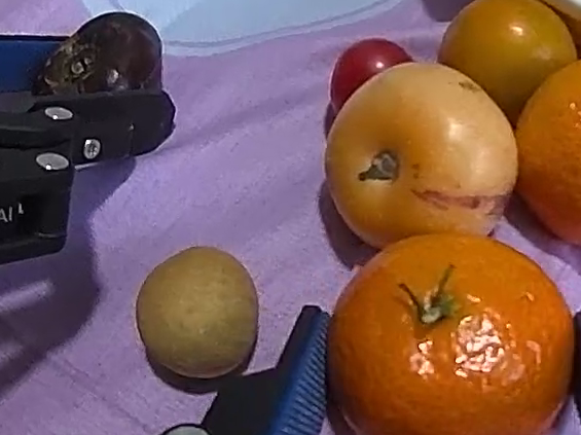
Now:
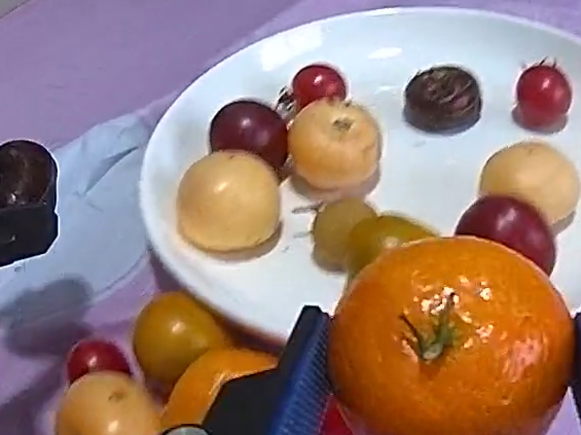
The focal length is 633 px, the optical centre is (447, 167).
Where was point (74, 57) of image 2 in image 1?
out of view
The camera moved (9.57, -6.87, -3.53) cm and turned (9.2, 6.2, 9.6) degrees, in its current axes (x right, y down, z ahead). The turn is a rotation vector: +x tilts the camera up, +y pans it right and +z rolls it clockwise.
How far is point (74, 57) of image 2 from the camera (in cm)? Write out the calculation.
Match in image 1: out of view, so can't triangulate
Estimated depth ~ 44.5 cm
